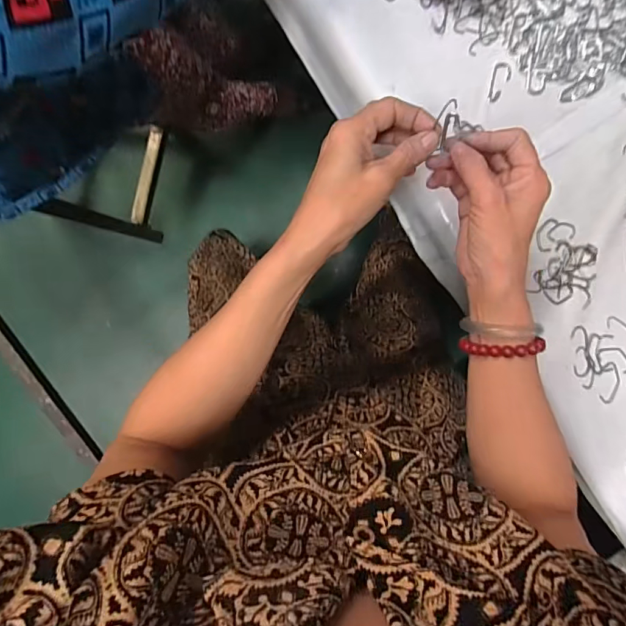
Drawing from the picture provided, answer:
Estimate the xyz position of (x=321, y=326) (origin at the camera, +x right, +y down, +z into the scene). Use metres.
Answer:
(0.013, 0.018, 0.583)

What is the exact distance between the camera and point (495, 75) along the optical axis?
1.376ft

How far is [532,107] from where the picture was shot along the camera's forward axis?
0.422 meters

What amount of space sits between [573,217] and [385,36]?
254mm

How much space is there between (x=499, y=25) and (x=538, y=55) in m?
0.046

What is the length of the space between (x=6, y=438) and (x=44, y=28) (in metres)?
1.515

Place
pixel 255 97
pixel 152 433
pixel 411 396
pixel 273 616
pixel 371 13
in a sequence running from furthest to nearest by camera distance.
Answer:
pixel 255 97 > pixel 411 396 > pixel 371 13 > pixel 152 433 > pixel 273 616

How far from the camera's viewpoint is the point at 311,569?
23.5cm

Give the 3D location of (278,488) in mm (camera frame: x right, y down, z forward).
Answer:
(-21, 113, 283)

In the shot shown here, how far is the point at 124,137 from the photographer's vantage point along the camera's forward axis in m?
1.124

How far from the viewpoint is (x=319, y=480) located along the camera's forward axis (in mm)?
297

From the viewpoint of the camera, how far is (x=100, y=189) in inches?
46.59

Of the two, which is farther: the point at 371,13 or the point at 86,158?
the point at 86,158

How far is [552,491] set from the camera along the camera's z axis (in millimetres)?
339

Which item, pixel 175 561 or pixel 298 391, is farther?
pixel 298 391

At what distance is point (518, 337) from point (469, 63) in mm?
271

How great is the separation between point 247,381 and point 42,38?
0.837ft

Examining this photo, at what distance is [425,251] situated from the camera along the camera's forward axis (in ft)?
1.599

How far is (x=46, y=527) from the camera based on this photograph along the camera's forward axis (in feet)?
0.693

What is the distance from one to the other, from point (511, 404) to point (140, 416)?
0.947ft

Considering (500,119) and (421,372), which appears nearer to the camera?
(500,119)

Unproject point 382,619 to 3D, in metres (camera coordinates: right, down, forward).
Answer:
(0.035, 0.153, 0.217)

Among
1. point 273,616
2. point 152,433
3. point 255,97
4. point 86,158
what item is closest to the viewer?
point 273,616
